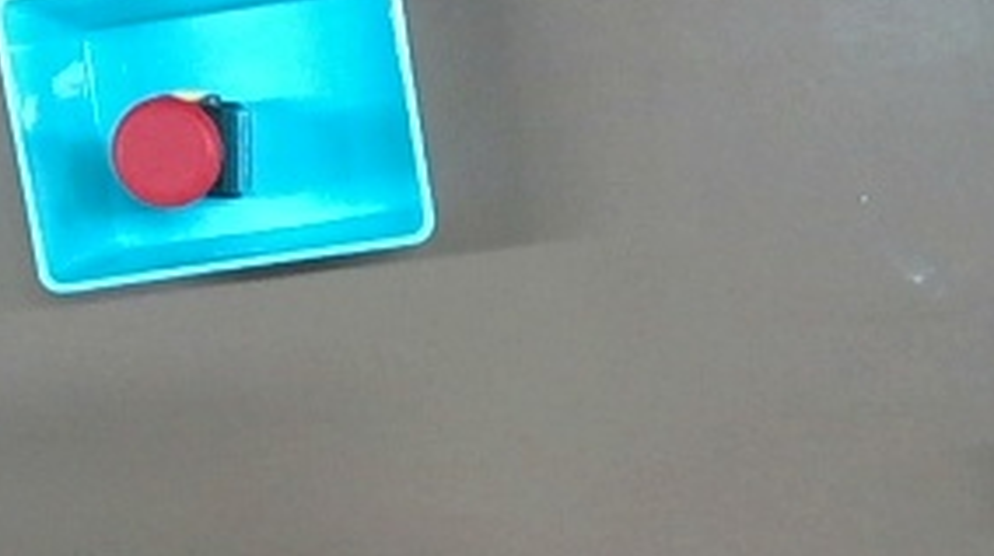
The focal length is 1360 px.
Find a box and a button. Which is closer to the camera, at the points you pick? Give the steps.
Box: pixel (365, 103), depth ≈ 54.8 cm
Button: pixel (169, 155), depth ≈ 47.4 cm
Compare the depths: 47.4 < 54.8
Answer: button
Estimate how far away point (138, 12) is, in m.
0.524
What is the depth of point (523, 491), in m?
0.569
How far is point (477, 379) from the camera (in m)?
0.563
